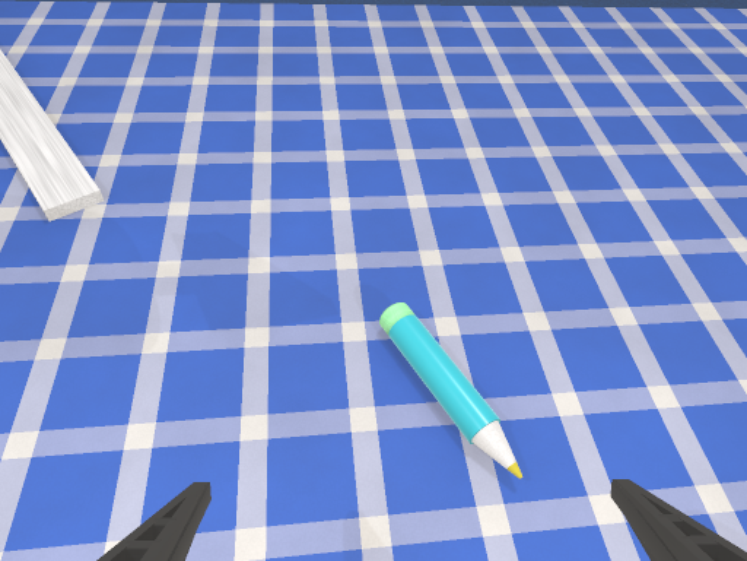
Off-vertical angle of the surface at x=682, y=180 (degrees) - 90 deg
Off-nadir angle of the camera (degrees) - 41 deg
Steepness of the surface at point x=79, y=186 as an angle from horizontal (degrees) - 0 deg
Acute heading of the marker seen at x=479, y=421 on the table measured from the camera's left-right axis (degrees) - 58 deg
